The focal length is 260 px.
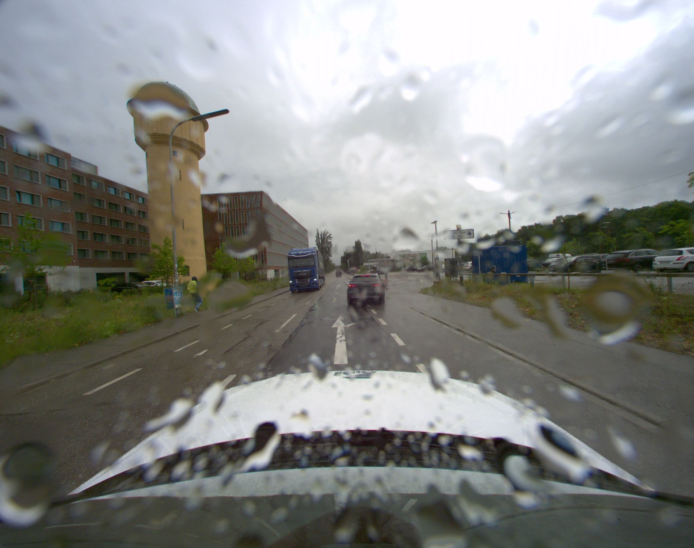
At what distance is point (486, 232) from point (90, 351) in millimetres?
15734

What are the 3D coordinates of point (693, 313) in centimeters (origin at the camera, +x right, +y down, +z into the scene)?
(604, 72, 460)

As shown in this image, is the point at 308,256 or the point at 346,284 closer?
the point at 346,284

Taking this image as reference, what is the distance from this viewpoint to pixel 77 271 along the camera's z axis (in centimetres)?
3785

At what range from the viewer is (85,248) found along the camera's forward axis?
43178 millimetres

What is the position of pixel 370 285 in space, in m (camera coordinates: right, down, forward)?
(0.80, 0.55, 11.45)

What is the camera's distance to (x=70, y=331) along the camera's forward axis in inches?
275

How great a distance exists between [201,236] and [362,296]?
50.5 m

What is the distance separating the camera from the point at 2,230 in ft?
98.3

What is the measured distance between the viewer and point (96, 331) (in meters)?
7.34

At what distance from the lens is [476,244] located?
13.8m

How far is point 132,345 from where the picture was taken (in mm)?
6676

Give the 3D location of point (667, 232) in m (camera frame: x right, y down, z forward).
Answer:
(7.26, -0.92, 5.98)

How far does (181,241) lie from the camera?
154 ft

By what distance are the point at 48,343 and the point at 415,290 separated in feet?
54.9

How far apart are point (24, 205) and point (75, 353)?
42.6 metres

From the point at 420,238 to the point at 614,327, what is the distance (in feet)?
32.4

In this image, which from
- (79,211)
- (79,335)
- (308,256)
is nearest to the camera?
(79,335)

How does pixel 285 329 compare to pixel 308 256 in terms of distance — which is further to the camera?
pixel 308 256

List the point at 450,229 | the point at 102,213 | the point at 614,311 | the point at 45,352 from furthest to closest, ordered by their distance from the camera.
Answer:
1. the point at 102,213
2. the point at 450,229
3. the point at 45,352
4. the point at 614,311

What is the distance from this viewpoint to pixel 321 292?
20.0 m

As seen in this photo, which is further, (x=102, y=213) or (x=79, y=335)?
(x=102, y=213)

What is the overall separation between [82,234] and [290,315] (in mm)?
54516
